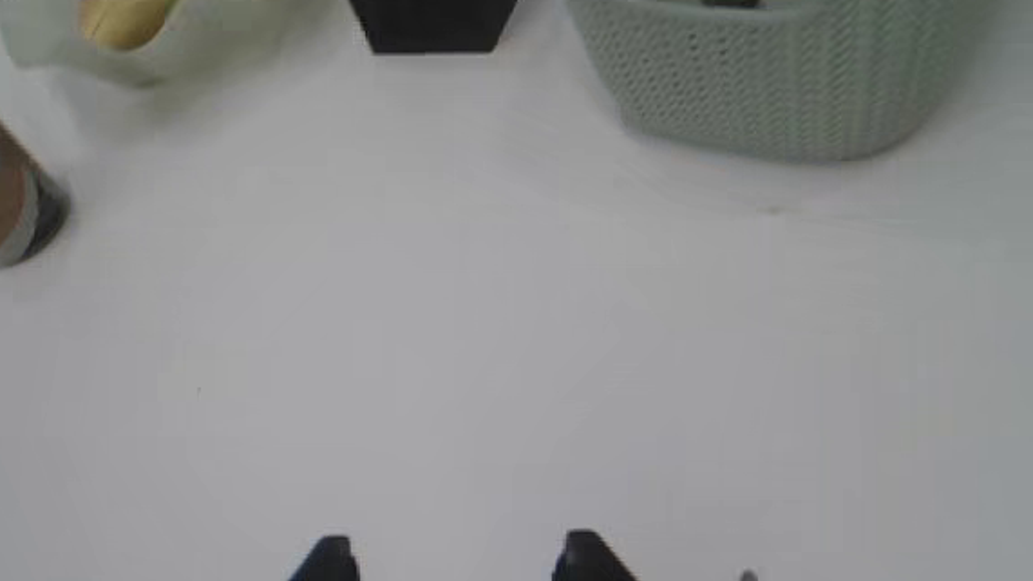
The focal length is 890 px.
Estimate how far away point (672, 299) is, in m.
0.33
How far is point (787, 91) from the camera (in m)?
0.31
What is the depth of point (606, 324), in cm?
33.3
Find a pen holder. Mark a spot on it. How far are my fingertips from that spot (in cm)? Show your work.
Where the fingertips would meet: pixel (448, 558), depth ≈ 12.1 cm
Pen holder: pixel (411, 13), depth ≈ 43.7 cm
Ahead = object depth − fingertip depth = 43.7 − 12.1 = 31.6 cm
Right of the fingertips ≈ -2.1 cm
Down from the fingertips ≈ -20.1 cm
Total distance = √(ahead² + right² + down²) = √(31.6² + (-2.1)² + (-20.1)²) = 37.5 cm
